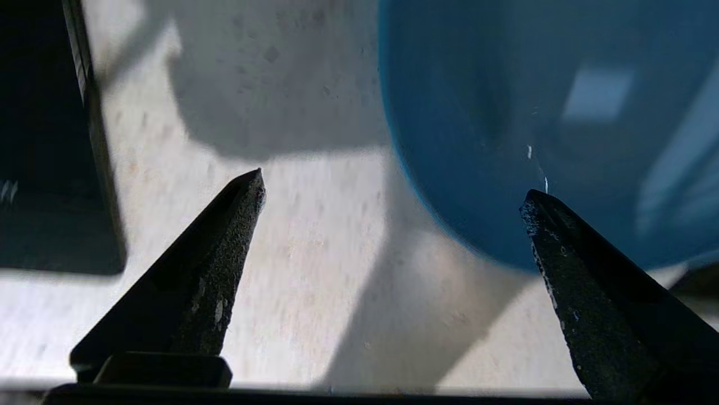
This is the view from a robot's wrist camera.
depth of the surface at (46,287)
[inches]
5.3 inches
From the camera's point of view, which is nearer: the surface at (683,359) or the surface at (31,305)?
The surface at (683,359)
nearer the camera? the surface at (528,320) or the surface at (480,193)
The surface at (480,193)
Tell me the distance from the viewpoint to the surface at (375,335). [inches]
7.5 inches
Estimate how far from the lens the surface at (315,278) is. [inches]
6.2 inches
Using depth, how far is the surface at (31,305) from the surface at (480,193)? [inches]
7.1 inches
